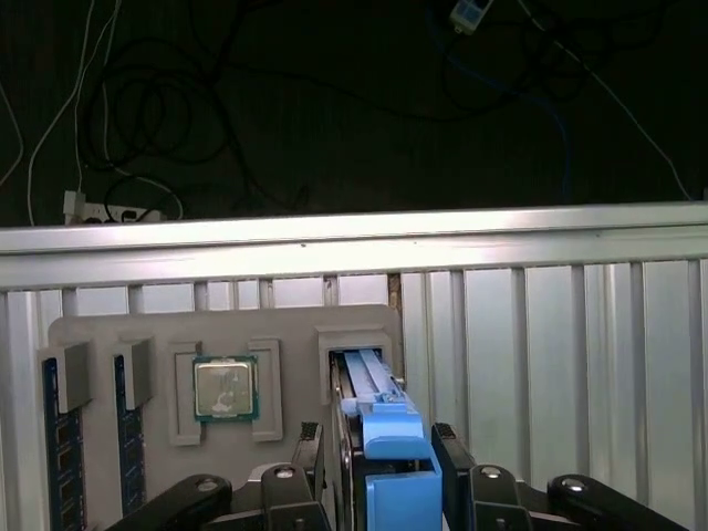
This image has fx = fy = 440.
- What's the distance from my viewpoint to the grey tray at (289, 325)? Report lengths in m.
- 0.263 m.
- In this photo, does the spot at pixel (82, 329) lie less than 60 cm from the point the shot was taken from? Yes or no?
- Yes.
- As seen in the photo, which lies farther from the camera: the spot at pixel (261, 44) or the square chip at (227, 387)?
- The spot at pixel (261, 44).
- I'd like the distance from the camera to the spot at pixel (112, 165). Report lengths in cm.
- 108.4 cm.
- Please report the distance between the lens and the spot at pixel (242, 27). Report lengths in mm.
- 1086 mm.
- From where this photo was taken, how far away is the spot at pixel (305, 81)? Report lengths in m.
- 1.097 m.
